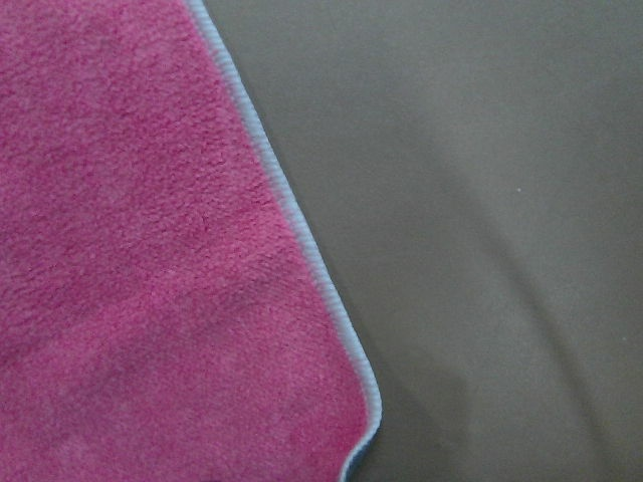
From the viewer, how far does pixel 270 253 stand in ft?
0.562

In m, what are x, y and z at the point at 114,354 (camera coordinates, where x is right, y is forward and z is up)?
(-0.078, 0.173, -0.043)

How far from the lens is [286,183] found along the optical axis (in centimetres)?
17.3

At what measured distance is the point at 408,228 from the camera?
17.3 cm

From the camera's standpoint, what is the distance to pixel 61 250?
17.4cm

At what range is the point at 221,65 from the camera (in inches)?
6.76

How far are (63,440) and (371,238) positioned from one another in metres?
0.140

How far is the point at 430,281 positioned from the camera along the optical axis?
17.3 cm

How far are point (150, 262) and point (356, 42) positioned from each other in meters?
0.112

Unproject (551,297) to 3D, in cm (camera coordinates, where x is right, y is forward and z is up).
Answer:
(8.5, 17.2, -2.2)

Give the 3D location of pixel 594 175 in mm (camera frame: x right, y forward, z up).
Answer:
(100, 170, 24)

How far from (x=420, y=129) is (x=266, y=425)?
0.124m

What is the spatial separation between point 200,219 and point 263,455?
0.092 metres

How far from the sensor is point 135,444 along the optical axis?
6.91 inches

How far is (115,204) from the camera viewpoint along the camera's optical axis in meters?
0.173

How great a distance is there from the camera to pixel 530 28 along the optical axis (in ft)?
0.555

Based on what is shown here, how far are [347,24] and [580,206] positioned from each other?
10.9 centimetres

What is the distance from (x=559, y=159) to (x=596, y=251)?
3.7cm
